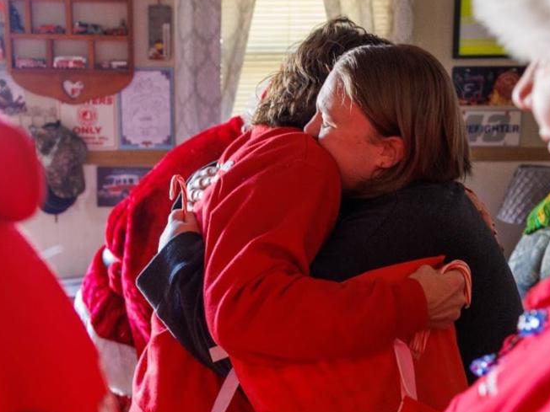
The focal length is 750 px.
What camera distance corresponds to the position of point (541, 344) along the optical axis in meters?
0.58

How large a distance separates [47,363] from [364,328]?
55 cm

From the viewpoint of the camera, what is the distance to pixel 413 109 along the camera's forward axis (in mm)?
1129

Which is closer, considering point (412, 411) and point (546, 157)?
point (412, 411)

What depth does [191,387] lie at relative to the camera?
1152mm

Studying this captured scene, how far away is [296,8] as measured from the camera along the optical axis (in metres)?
3.13

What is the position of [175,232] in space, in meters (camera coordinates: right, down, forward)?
(-0.15, 0.04, 1.15)

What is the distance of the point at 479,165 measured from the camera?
3.28 metres

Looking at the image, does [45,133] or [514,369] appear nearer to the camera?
[514,369]

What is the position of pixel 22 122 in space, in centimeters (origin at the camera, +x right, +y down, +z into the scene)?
(-98, -33, 303)

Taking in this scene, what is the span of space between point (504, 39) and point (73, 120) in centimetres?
259

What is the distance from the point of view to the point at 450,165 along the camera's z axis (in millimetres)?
1172

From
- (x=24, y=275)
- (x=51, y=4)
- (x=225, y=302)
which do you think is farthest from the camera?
(x=51, y=4)

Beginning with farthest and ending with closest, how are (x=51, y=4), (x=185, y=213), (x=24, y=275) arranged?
(x=51, y=4), (x=185, y=213), (x=24, y=275)

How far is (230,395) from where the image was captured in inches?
43.9

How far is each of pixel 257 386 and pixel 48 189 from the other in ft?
7.11

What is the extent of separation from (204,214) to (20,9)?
6.93 feet

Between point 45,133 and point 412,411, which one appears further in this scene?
point 45,133

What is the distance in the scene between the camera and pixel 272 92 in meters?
1.32

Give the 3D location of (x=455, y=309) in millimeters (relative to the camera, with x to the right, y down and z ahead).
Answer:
(269, 154, 1086)

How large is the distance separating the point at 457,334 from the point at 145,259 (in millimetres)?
572

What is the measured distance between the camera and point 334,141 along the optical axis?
1.14 m

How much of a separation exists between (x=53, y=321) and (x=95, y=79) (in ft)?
8.38
